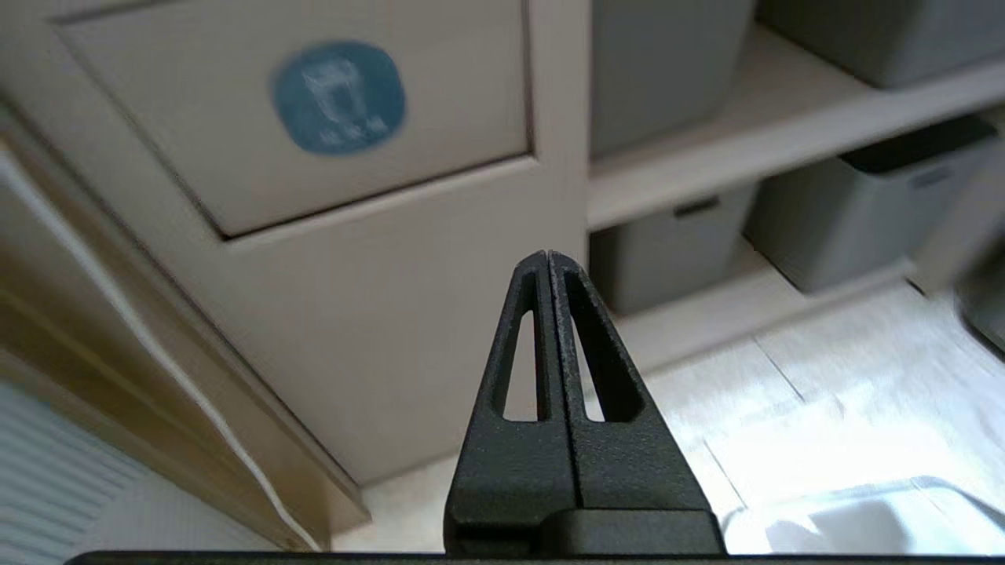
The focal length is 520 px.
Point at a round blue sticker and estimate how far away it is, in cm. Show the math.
Position in the image: (336, 87)
Opposite edges: (280, 118), (399, 78)
Apparent size = √((399 - 280)² + (118 - 78)²) = 126 px
Physical size ≈ 9.8 cm
Distance = focal length · physical size / apparent size = 520 · 9.8 / 126 = 40.4 cm
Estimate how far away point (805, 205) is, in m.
0.899
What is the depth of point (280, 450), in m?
0.612
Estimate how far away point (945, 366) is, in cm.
91.5
